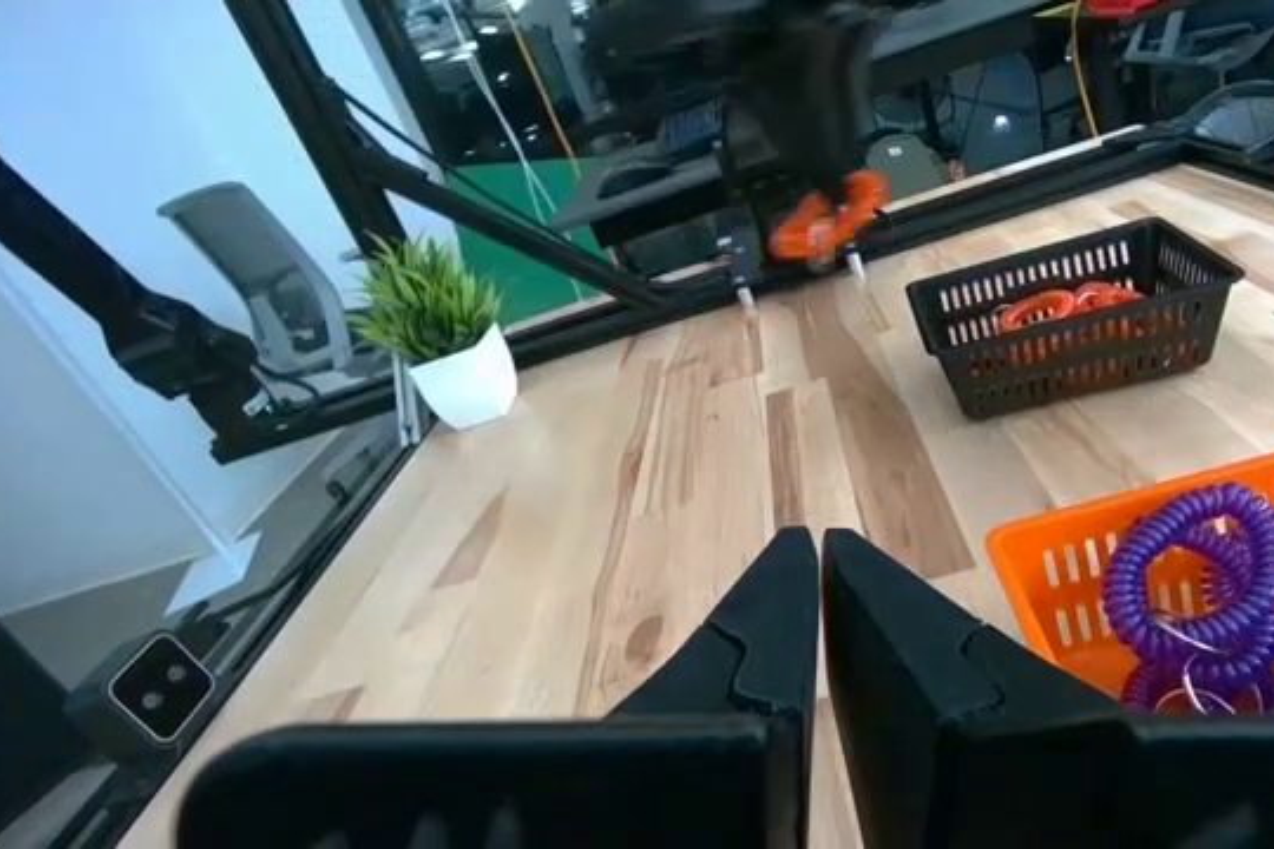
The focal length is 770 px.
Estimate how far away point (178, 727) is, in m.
0.39
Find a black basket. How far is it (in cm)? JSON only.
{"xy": [1143, 340], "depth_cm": 39.3}
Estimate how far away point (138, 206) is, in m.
2.79
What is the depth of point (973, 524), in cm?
35.6
